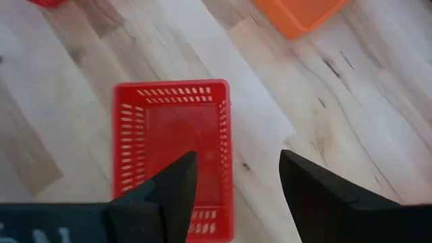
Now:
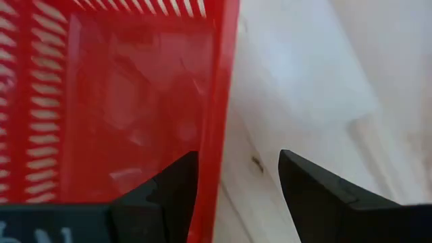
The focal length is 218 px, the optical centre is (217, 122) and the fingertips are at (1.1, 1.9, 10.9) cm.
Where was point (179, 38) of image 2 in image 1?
[202, 112]
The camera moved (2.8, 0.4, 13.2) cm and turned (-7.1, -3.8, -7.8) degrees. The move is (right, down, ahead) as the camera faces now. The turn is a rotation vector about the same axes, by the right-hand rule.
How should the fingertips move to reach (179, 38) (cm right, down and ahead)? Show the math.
In image 1: (202, 112)
Lens distortion: small
Corrected for the turn = (202, 112) rotated by (7.1, 3.8, 7.8) degrees = (220, 84)
Shift in y = 84 - 38 = 46 px
Pixels from centre = 84 - 122 = -38 px
Depth = (focal length * move down - pixels from centre * move ahead) / shift = (218 * 0.4 - (-38) * 13.2) / 46 = (87.2 - (-501.6)) / 46 = 588.8 / 46 = 12.8 cm
Right of the camera = (x - centre x) * depth / focal length = (179 - 217) * 12.8 / 218 = -2.2 cm
Down from the camera = (y - centre y) * depth / focal length = (38 - 122) * 12.8 / 218 = -4.9 cm
Offset = (right, down, depth) - fingertips = (-2.2, -4.9, 12.8) - (1.1, 1.9, 10.9) = (-3.3, -6.8, 1.9) cm
Would the fingertips close on that exact spot? no
